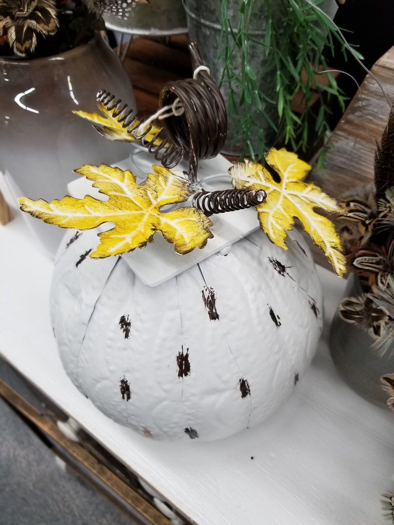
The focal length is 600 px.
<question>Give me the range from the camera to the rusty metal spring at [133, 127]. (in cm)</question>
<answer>46.0 cm</answer>
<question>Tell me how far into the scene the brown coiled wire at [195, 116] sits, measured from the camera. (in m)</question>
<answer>0.413 m</answer>
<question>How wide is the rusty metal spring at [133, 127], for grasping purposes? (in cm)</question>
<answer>1.6 cm</answer>
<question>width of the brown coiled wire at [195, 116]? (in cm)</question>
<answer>4.4 cm</answer>
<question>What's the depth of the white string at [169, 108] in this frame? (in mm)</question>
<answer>448 mm</answer>
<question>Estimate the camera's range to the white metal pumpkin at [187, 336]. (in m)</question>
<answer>0.419 m</answer>
